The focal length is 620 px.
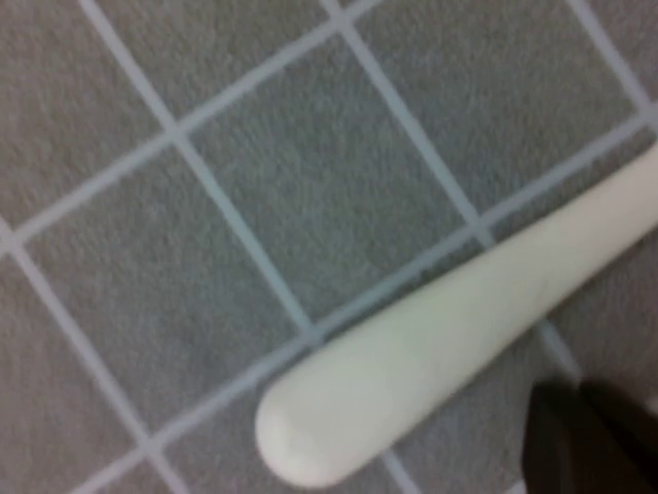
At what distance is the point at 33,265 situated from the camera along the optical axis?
128 millimetres

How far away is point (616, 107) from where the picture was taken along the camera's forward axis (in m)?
0.124

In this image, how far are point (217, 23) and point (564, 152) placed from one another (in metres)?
0.074

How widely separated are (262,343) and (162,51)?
6.2 cm

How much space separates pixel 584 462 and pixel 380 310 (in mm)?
50

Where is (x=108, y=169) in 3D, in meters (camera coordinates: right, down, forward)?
(-0.044, -0.018, 0.127)

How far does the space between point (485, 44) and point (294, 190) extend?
0.048 meters

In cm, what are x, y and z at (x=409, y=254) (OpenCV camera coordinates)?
(1.7, -0.1, 12.6)

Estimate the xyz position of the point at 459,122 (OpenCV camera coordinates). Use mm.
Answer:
(26, -28, 125)

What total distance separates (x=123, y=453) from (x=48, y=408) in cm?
1.8

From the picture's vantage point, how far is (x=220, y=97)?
0.412 ft

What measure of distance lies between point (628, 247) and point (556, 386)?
0.102 ft

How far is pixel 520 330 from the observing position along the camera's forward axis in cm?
12.3

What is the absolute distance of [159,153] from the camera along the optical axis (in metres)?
0.126

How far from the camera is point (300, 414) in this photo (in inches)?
4.64

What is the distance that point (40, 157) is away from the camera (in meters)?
0.127

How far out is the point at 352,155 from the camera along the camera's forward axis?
0.126 metres

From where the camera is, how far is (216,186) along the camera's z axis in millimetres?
126
